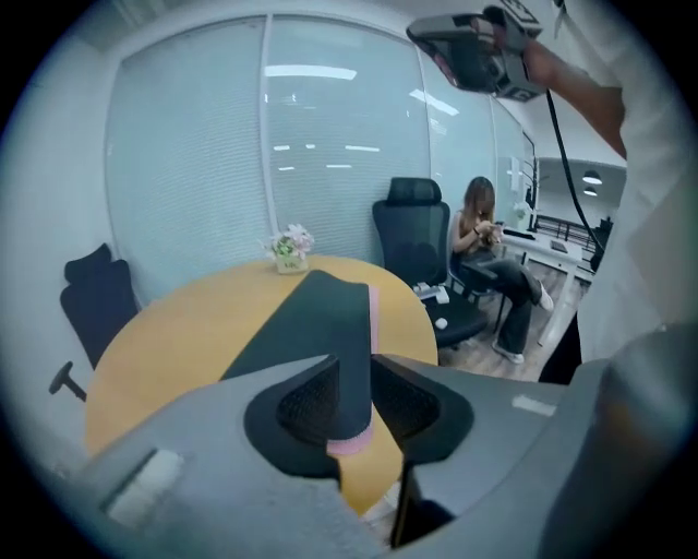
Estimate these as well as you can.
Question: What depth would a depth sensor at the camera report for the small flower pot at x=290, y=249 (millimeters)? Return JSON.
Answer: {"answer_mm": 564}

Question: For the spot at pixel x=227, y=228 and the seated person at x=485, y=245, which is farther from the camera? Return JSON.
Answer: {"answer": "seated person at x=485, y=245"}

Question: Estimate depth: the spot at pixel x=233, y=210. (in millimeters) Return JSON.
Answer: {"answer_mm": 753}

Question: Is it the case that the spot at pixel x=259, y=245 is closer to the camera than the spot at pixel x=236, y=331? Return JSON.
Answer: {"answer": false}

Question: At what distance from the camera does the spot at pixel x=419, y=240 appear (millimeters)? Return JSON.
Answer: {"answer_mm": 1002}

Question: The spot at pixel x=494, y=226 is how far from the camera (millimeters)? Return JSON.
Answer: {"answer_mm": 894}

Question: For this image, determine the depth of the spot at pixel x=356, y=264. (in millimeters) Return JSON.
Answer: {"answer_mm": 694}

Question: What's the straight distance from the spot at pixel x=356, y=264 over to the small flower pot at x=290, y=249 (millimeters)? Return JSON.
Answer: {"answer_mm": 275}

